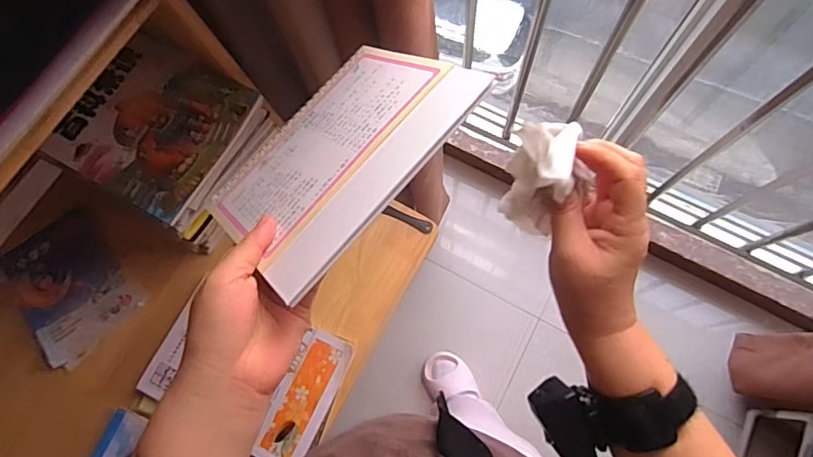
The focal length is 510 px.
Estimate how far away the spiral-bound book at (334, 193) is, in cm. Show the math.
Endpoints: (486, 73), (278, 298)
True size ≈ 23.8 cm
Size in pixels = √((486 - 278)² + (298 - 73)²) = 306 px
Depth = focal length × true size / size in pixels = 510 × 23.8 / 306 = 39.7 cm
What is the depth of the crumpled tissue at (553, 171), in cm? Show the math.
Endpoints: (546, 122), (546, 236)
True size ≈ 7.9 cm
Size in pixels = 236 - 122 = 114 px
Depth = focal length × true size / size in pixels = 510 × 7.9 / 114 = 35.3 cm
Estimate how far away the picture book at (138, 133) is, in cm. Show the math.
Endpoints: (89, 86), (225, 169)
True size ≈ 21.9 cm
Size in pixels = √((225 - 89)² + (169 - 86)²) = 159 px
Depth = focal length × true size / size in pixels = 510 × 21.9 / 159 = 70.2 cm
